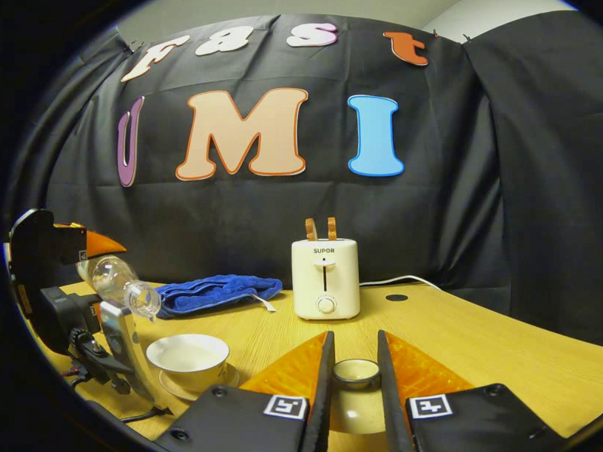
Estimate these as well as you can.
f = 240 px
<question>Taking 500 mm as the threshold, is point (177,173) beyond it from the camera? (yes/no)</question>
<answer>yes</answer>
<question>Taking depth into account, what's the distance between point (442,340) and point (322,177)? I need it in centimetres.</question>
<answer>54.5 cm</answer>
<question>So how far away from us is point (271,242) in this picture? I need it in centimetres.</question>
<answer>67.6 cm</answer>
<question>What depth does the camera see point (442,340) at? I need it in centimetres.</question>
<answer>27.4 cm</answer>
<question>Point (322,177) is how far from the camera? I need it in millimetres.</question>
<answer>661 mm</answer>
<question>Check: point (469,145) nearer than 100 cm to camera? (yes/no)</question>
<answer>yes</answer>
